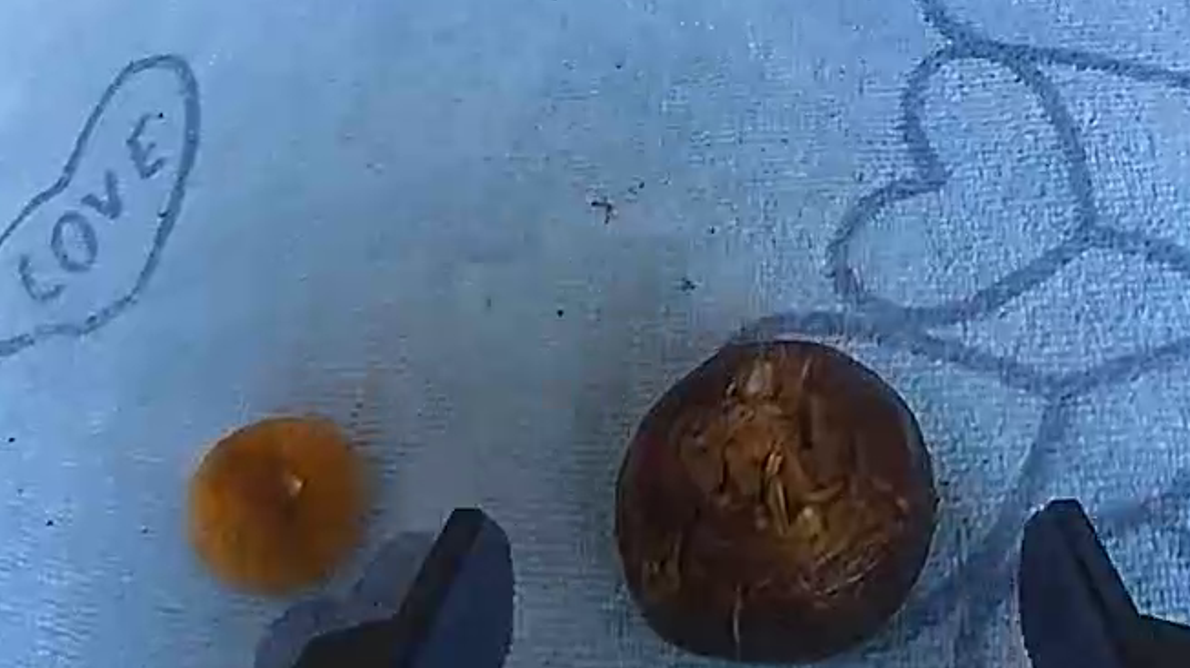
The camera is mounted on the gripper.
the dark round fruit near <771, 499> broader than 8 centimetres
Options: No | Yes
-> No
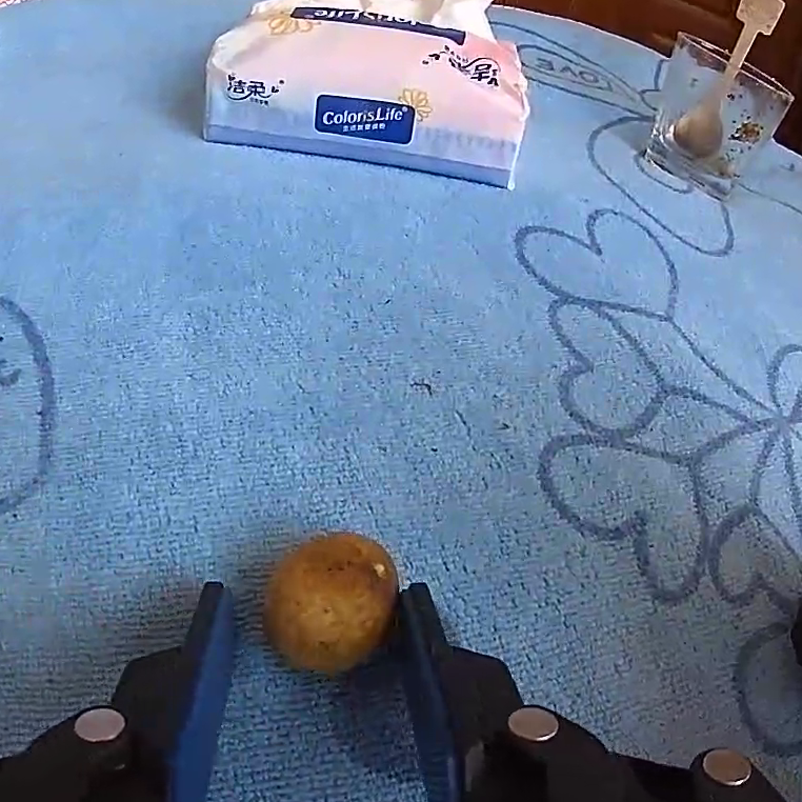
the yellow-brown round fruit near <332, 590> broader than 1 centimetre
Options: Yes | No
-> Yes
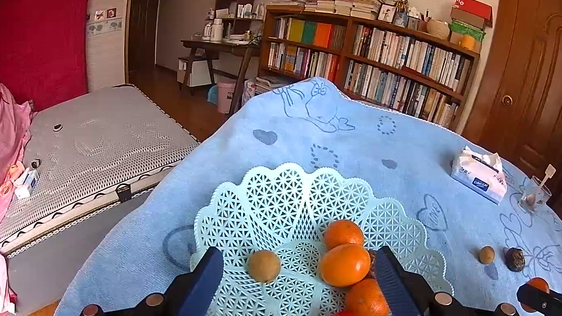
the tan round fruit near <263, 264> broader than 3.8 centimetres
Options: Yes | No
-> No
